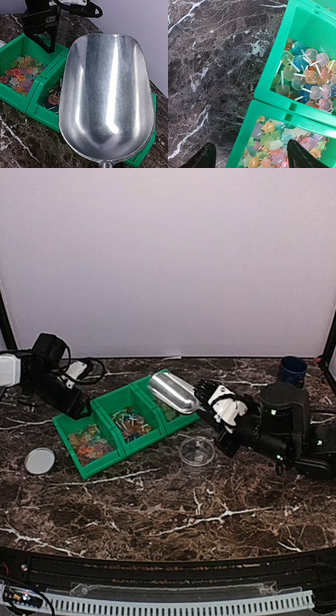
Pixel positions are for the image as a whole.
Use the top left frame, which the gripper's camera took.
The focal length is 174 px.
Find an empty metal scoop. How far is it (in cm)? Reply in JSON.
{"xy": [104, 91], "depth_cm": 10.8}
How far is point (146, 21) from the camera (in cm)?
61.0
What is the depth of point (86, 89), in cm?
10.8
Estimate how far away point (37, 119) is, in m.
0.298
